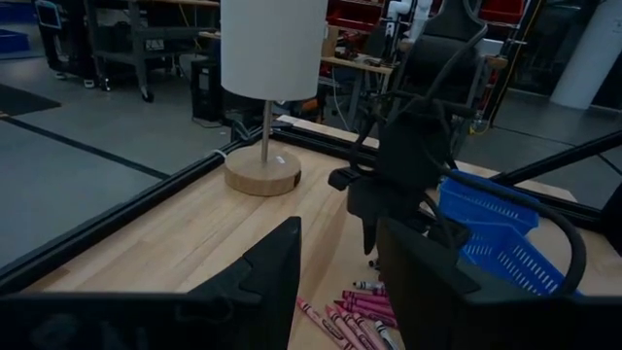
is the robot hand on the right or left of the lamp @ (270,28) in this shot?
Right.
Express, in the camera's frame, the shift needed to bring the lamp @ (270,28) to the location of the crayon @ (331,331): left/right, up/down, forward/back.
Right by 7.7 cm / down by 36.3 cm / back by 9.1 cm.
